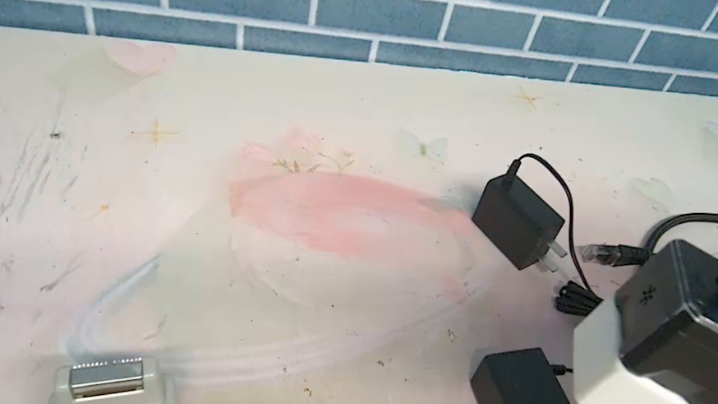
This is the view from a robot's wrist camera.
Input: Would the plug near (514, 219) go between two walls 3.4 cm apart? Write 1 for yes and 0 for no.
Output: 0
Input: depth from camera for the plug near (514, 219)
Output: 0.353 m
